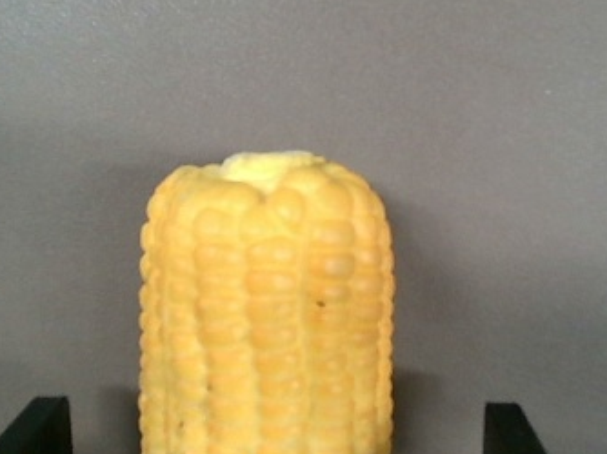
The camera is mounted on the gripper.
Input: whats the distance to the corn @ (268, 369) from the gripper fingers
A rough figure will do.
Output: 5 cm.
